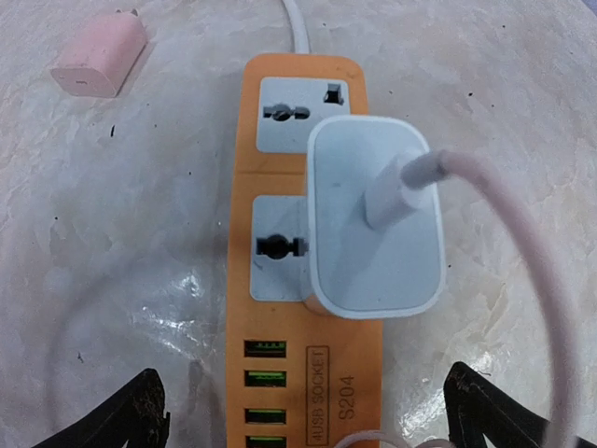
Q1. After a horizontal mirror of the image, is the orange power strip found to the right or left of the pink charger?
A1. Left.

Q2. If the orange power strip tows the pink charger behind it, which way is the pair heading in the image, left or right?
A2. Right.

Q3. When handing tools across in bottom-to-top image order, which of the pink charger or the orange power strip passes over last?
A3. The pink charger.

Q4. If each object's y is its pixel distance from the top edge of the image, which is nearer zero, the orange power strip or the pink charger?
A4. The pink charger.

